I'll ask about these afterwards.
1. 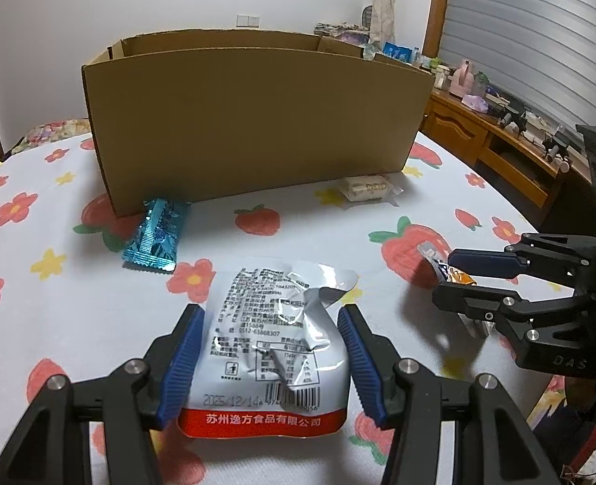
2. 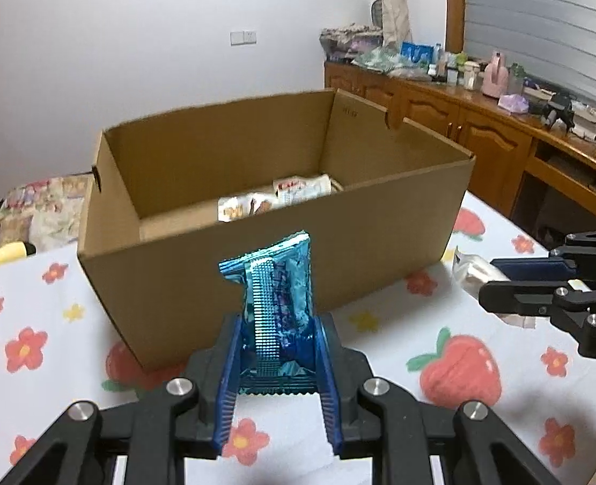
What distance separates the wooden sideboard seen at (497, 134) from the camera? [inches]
Approx. 45.0 inches
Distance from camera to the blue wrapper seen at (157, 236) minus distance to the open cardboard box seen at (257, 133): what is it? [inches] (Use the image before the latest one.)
Approx. -1.1 inches
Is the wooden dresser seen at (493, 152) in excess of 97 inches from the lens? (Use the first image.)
No
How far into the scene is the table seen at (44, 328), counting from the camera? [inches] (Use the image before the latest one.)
Approx. 4.6 inches
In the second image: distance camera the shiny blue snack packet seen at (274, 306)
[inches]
Approx. 4.5 inches
